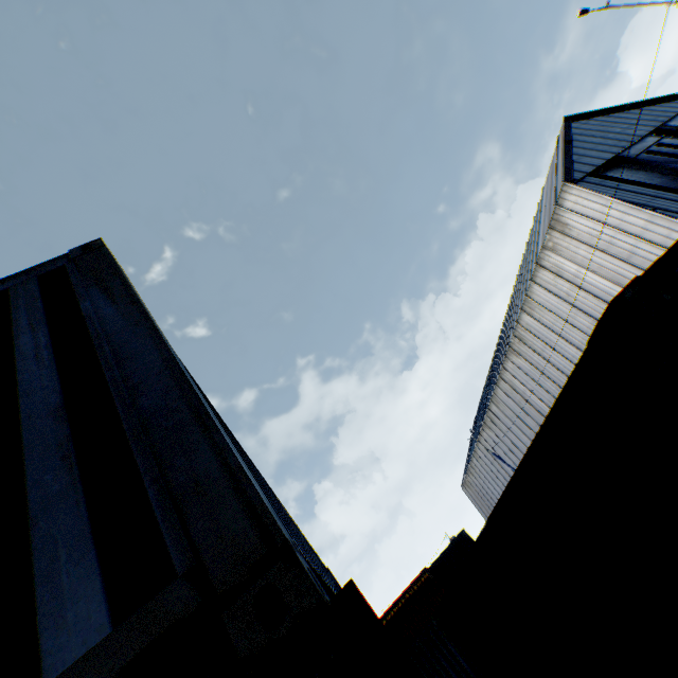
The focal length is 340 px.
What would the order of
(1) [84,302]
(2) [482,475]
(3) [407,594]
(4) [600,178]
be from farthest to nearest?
(2) [482,475]
(3) [407,594]
(4) [600,178]
(1) [84,302]

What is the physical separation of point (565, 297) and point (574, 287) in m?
1.07

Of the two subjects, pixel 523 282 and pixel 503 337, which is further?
pixel 503 337

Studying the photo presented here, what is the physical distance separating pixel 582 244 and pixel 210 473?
84.1 feet

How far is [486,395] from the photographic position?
43.6 m

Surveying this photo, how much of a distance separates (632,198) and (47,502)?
2582 centimetres

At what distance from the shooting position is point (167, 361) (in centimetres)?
162

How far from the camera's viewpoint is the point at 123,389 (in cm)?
155

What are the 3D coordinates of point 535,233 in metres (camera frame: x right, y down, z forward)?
(17.09, -9.17, 29.48)

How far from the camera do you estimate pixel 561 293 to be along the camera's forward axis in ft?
76.8

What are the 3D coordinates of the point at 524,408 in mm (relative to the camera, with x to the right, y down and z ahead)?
(17516, 6537, 31938)

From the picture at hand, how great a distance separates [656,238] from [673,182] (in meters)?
6.44

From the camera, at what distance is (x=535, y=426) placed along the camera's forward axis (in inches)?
1243

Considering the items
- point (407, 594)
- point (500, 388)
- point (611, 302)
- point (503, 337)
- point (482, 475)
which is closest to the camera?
point (611, 302)

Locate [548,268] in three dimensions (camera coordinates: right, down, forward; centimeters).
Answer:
(1457, -491, 2361)

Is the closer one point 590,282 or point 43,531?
point 43,531

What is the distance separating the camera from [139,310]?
1939 mm

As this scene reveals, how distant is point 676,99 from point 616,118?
248 inches

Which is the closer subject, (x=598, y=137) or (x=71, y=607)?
(x=71, y=607)

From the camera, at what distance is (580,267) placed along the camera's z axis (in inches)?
845

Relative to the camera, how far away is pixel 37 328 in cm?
197

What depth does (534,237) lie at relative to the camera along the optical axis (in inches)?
1147

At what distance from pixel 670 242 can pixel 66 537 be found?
2387cm
